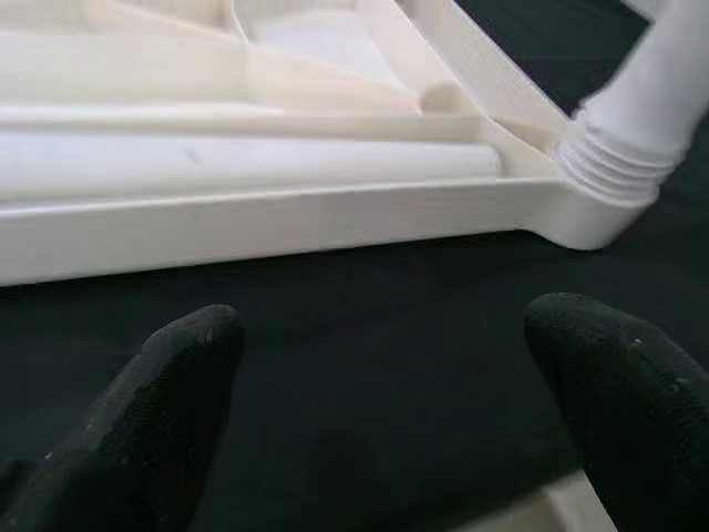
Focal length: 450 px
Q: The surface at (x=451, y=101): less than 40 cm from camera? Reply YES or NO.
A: YES
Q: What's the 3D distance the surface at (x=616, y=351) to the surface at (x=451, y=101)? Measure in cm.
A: 20.6 cm
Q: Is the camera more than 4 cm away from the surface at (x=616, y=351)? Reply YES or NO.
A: YES
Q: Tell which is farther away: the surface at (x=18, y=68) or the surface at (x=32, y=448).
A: the surface at (x=18, y=68)
